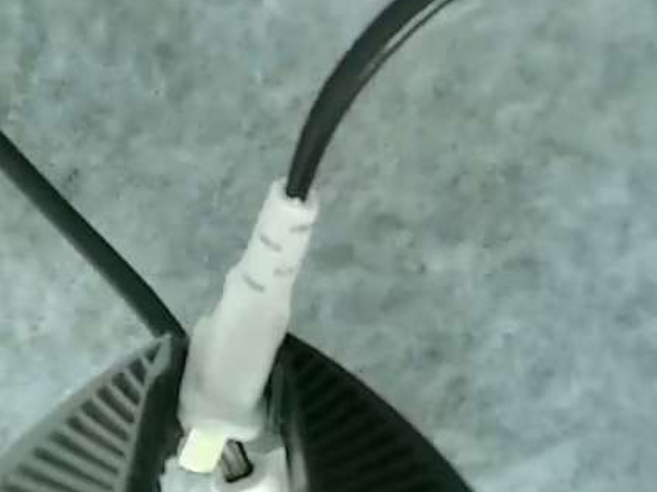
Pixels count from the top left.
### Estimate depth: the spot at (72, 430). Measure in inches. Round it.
4 inches

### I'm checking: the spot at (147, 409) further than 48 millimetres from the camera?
yep

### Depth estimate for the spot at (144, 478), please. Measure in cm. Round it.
10 centimetres

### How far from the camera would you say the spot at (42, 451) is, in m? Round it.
0.09 metres

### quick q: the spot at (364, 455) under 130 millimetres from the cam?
yep

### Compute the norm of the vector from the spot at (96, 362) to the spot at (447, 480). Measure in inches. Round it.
3 inches

